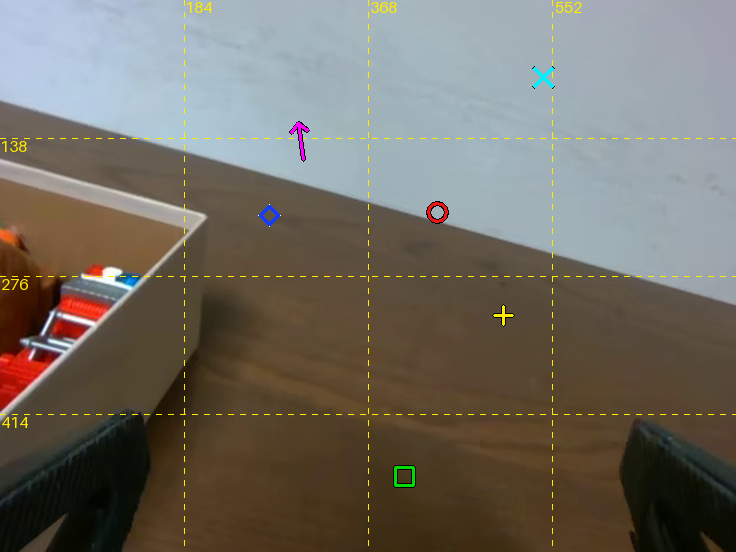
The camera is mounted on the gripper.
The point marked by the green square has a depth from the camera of 29.4 centimeters.
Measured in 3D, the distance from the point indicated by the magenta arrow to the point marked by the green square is 42.4 centimeters.
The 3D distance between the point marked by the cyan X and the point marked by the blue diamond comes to 32.4 centimeters.
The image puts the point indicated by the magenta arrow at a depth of 58.0 centimeters.
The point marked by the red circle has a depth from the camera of 61.0 centimeters.
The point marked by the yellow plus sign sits 46.7 centimeters from the camera.
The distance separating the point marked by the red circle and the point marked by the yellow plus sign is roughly 18.8 centimeters.
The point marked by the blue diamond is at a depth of 52.7 centimeters.
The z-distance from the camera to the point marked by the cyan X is 51.8 centimeters.
